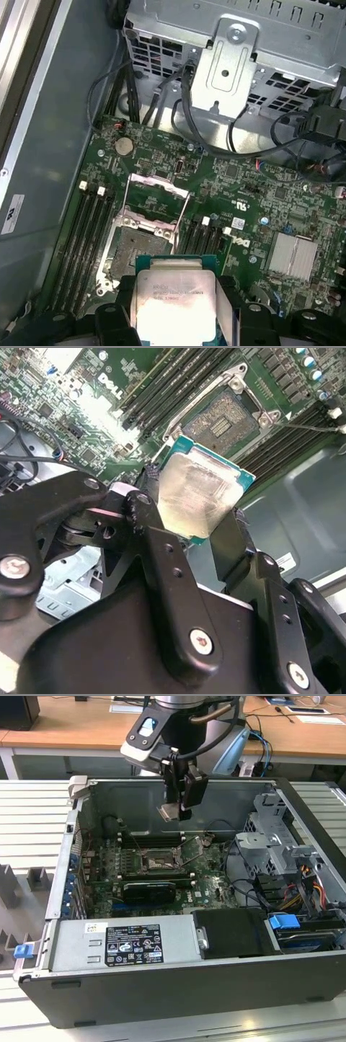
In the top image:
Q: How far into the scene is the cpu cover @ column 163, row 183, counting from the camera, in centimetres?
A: 31.4 cm
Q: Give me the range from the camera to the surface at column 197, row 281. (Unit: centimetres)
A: 15.3 cm
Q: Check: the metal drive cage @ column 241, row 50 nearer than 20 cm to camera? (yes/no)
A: no
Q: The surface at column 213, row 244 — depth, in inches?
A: 12.1 in
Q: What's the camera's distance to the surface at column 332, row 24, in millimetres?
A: 252 mm
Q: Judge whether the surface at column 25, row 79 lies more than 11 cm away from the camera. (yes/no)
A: yes
